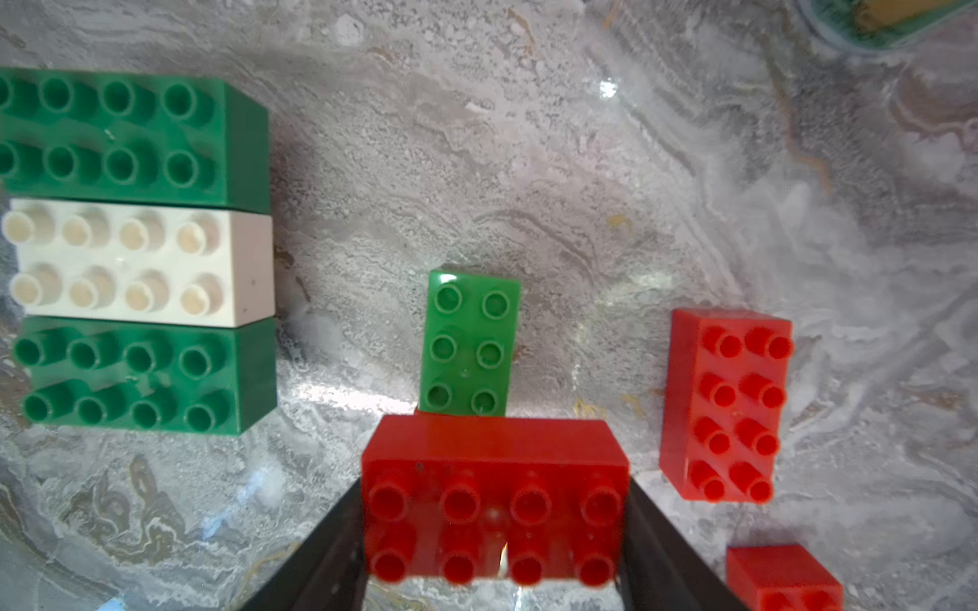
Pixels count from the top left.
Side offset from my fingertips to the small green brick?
Left by 0.3 in.
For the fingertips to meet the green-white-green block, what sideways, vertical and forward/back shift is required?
Left by 3.8 in, up by 2.2 in and forward by 1.1 in.
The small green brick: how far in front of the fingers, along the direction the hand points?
1.4 in.
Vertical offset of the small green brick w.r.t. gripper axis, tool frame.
Up by 0.9 in.
